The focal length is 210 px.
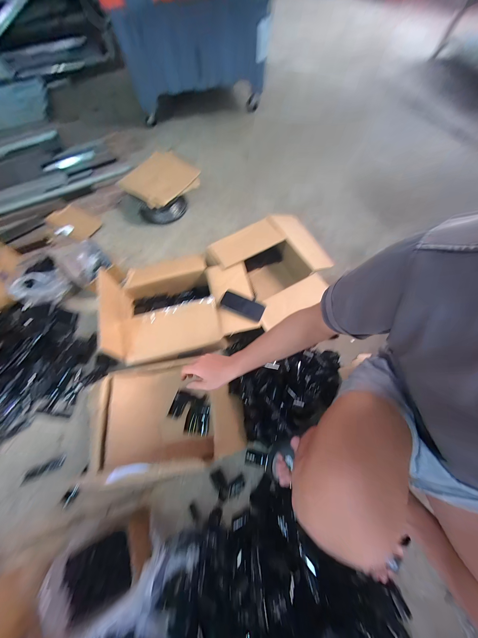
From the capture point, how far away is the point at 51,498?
64.4 centimetres

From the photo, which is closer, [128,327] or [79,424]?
[128,327]

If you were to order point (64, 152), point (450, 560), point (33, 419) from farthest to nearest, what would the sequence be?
point (64, 152), point (33, 419), point (450, 560)

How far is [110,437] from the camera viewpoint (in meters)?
0.567

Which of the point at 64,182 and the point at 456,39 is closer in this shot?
the point at 64,182

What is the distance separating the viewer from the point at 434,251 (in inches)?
7.96

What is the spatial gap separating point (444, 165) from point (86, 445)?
2.086 metres

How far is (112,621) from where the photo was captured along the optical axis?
49.5 cm

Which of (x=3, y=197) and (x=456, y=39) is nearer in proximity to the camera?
(x=3, y=197)

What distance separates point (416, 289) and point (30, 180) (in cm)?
170.9

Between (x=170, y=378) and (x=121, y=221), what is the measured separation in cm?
81.4

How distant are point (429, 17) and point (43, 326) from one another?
2.891m

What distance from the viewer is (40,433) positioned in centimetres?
71.4

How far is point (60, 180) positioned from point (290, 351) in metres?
1.505

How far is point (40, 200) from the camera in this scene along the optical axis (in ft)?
3.739

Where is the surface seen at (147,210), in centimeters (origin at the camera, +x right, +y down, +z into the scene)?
(-43.3, -51.4, 100.5)

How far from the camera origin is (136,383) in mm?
674

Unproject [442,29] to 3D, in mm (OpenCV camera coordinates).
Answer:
(1385, -1965, 1444)

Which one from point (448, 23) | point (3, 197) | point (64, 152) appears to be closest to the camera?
point (3, 197)

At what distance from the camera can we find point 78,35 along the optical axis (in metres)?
1.575

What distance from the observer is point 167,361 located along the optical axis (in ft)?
2.211

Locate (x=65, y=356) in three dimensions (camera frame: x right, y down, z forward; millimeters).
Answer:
(-634, 138, 777)

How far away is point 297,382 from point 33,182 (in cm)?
162.4
